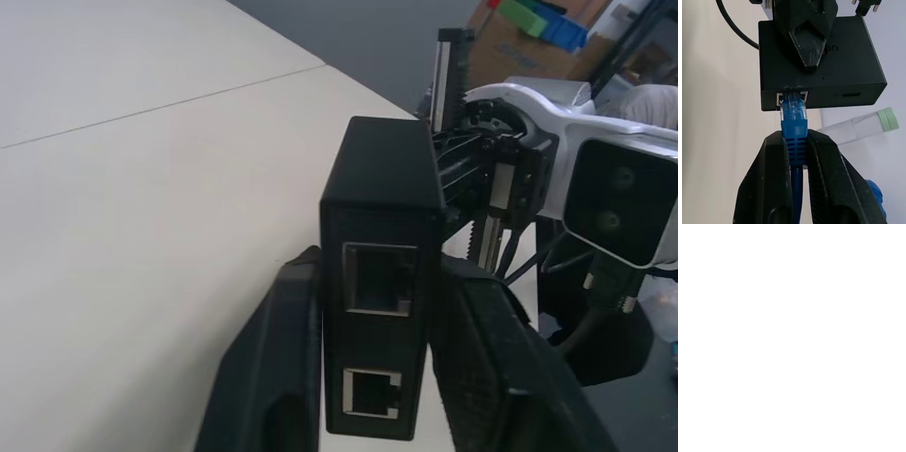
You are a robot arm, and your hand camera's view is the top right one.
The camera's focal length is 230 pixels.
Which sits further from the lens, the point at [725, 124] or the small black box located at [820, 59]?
The point at [725, 124]
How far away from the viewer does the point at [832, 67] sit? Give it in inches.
4 in
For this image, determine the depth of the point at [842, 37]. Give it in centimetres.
11 cm
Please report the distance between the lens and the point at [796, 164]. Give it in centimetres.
9 cm
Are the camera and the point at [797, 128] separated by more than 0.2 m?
No
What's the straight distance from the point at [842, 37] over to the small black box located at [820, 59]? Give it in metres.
0.02 m
